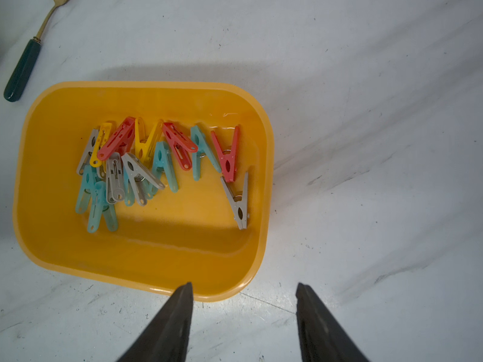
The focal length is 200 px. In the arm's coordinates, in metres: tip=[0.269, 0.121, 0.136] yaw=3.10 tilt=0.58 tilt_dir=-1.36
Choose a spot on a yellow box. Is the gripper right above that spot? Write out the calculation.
Yellow box: at (178, 240)
Going straight down, the gripper lands at: (259, 260)
Offset right in the picture ≈ -0.099 m
Offset up in the picture ≈ 0.000 m
Picture right, in the arm's axes = (cos(yaw), sin(yaw)) = (cos(3.10), sin(3.10)) = (-0.999, 0.042)
Picture up, in the arm's axes = (-sin(yaw), cos(yaw)) = (-0.042, -0.999)
Move = offset right × picture right + offset up × picture up = -0.099 × (-0.999, 0.042) + 0.000 × (-0.042, -0.999) = (0.099, -0.004) m
Target = tip + move = (0.269, 0.121) + (0.099, -0.004) = (0.368, 0.117) m
Distance to move = √(0.099² + (-0.004)²) = 0.099 m
Lined up (within 0.02 m)? 0.099 ≥ 0.02, so no
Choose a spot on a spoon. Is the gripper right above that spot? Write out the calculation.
Spoon: at (21, 74)
Going straight down, the gripper lands at: (259, 260)
Offset right in the picture ≈ -0.326 m
Offset up in the picture ≈ 0.198 m
Picture right, in the arm's axes = (cos(yaw), sin(yaw)) = (cos(3.10), sin(3.10)) = (-0.999, 0.042)
Picture up, in the arm's axes = (-sin(yaw), cos(yaw)) = (-0.042, -0.999)
Move = offset right × picture right + offset up × picture up = -0.326 × (-0.999, 0.042) + 0.198 × (-0.042, -0.999) = (0.317, -0.211) m
Target = tip + move = (0.269, 0.121) + (0.317, -0.211) = (0.586, -0.090) m
Distance to move = √(0.317² + (-0.211)²) = 0.381 m
Lined up (within 0.02 m)? 0.381 ≥ 0.02, so no
